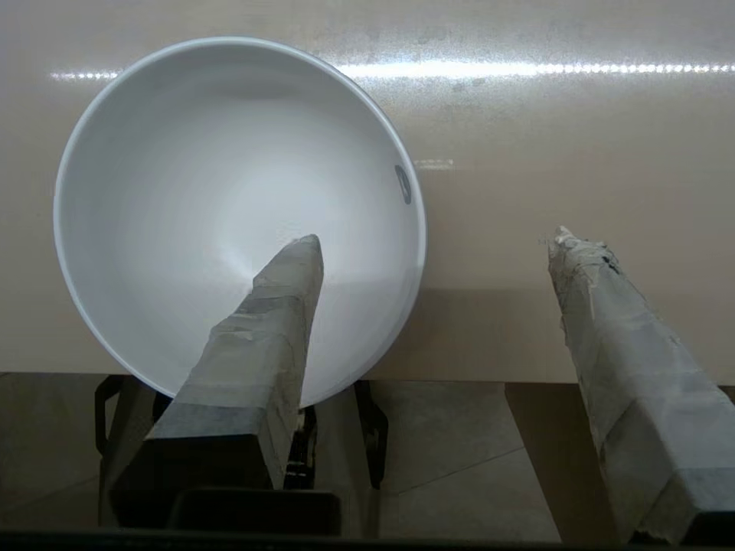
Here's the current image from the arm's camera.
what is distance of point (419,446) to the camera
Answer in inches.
Approximately 43.6 in.

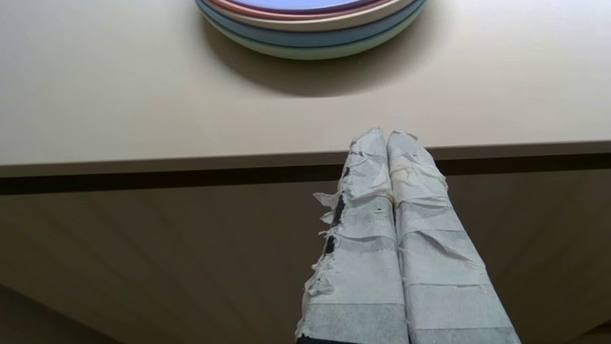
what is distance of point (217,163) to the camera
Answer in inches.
Approximately 11.1 in.

